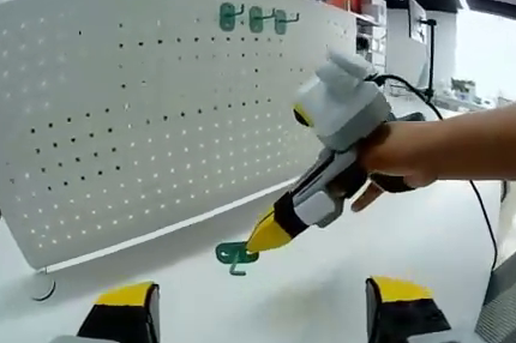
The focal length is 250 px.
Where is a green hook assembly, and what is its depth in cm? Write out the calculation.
Pixel: (232, 254)
Endpoints: (220, 243), (244, 263)
Apparent span = √((244 − 220)² + (263 − 243)²) = 31 px
Actual span ≈ 3.2 cm
Depth = focal length × actual span ÷ apparent span = 250 × 3.2 ÷ 31 = 25.8 cm
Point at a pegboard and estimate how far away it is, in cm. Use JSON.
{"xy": [130, 118], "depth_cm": 29.2}
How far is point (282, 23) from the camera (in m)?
0.382
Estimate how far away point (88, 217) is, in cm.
28.9
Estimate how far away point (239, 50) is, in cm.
35.4
